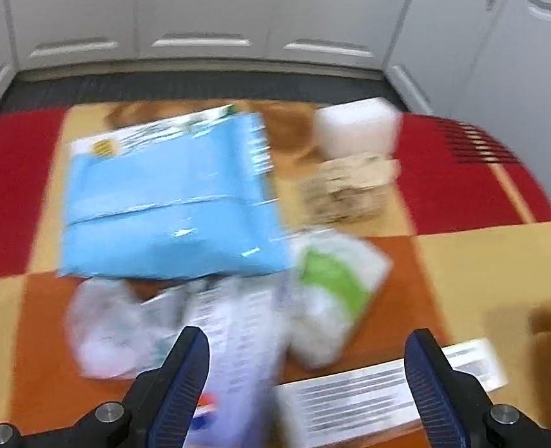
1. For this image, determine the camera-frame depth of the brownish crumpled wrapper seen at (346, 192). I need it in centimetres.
24.3 cm.
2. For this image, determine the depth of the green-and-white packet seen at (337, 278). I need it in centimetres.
20.7 cm.
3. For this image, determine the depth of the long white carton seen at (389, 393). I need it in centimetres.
14.5 cm.
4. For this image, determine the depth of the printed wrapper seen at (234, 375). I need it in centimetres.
15.8 cm.
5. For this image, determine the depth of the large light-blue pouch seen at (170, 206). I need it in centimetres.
17.5 cm.
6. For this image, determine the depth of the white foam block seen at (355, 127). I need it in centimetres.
28.7 cm.
